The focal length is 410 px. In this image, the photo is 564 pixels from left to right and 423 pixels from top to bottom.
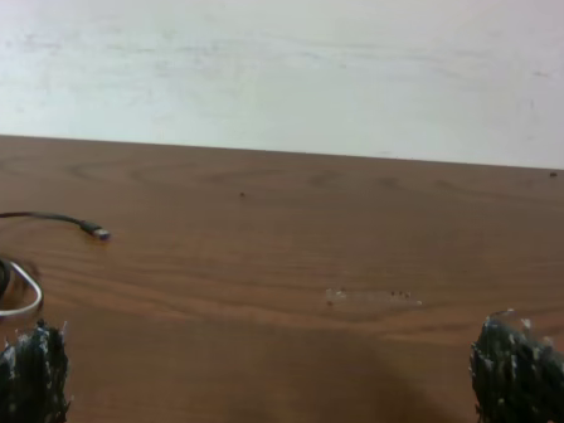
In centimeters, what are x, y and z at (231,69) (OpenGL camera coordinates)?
(-7.0, 19.3, -55.5)

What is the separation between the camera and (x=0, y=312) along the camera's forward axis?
0.308 m

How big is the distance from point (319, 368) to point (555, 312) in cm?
21.4

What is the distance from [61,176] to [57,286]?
225 mm

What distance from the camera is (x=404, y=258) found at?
0.405m

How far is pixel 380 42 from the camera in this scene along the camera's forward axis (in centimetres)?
53.1

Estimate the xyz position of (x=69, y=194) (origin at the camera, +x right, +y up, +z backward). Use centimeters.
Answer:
(-25.6, 2.1, -47.9)

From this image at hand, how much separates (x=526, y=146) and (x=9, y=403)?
660mm

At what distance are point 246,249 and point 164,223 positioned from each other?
3.95 inches

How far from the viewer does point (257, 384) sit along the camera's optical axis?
274mm

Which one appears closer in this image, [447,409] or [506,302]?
[447,409]

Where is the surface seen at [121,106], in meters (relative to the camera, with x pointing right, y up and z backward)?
(-0.236, 0.155, -0.589)

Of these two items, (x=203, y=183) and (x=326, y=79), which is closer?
(x=203, y=183)

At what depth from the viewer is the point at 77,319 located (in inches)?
12.34

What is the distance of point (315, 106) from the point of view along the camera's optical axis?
0.574m

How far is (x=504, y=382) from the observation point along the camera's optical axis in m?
0.086

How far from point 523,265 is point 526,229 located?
0.073 m

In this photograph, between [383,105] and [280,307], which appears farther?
[383,105]

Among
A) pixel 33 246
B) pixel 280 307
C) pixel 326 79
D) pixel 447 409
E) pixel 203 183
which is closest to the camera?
pixel 447 409

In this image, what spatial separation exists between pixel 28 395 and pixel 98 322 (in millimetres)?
255

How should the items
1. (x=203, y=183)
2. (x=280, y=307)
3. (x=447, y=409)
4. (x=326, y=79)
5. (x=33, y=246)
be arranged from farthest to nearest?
(x=326, y=79)
(x=203, y=183)
(x=33, y=246)
(x=280, y=307)
(x=447, y=409)

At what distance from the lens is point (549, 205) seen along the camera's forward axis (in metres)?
0.512

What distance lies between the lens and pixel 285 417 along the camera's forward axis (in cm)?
25.5
